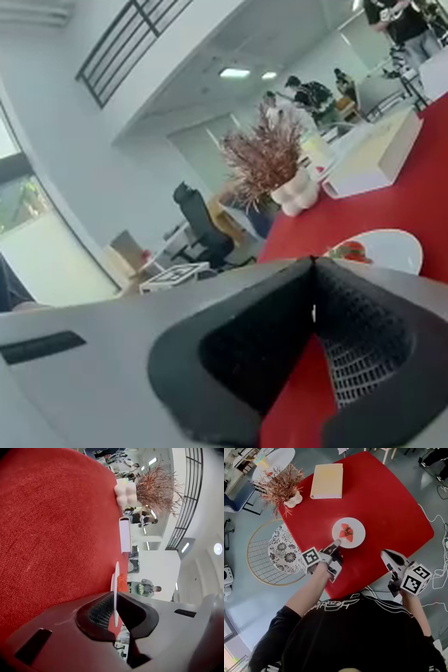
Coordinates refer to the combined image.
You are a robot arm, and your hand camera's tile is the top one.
- Depth to the point at (255, 75), please. Answer in meters. Round it. Return JSON.
- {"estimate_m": 5.0}
- 0.1 meters — is the plate at (385, 252) closer than that to the camera? Return JSON.
- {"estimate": false}
- In terms of depth, which comes first from the camera: the point at (224, 79) or the point at (157, 19)? Return JSON.
- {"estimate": "point at (157, 19)"}
- In this picture, how far from the camera is the point at (352, 28) (meters)? Round it. Return JSON.
- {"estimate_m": 4.1}
- Estimate the camera's range to the point at (102, 178). Answer in meters. Round it. Return JSON.
- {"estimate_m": 3.7}
- What's the 3D distance the plate at (385, 252) to the point at (157, 19) (meters)? Round it. Return JSON.
- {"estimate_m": 3.9}
- Measure how far the point at (181, 12) and the point at (102, 178) are from each other. Answer in meters. Round it. Return JSON.
- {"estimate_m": 2.4}
